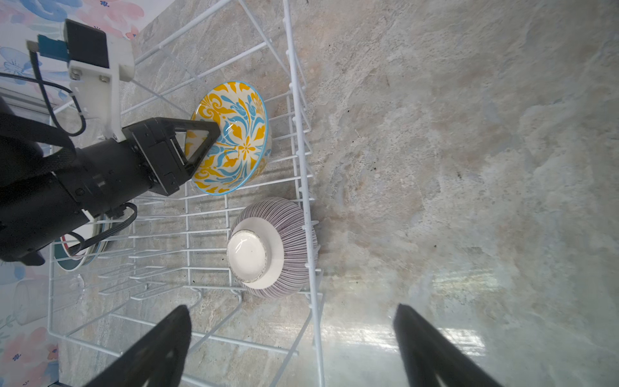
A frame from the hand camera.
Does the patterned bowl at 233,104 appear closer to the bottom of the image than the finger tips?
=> No.
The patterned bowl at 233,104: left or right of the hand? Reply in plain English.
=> I'd say left.
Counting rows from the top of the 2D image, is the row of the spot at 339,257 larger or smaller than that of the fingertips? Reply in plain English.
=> The row number is smaller for the spot at 339,257.
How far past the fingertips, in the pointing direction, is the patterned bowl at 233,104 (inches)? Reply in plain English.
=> 8.9 inches forward.
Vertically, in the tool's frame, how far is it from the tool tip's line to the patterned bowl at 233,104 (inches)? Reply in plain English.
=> Jog 2.3 inches up.
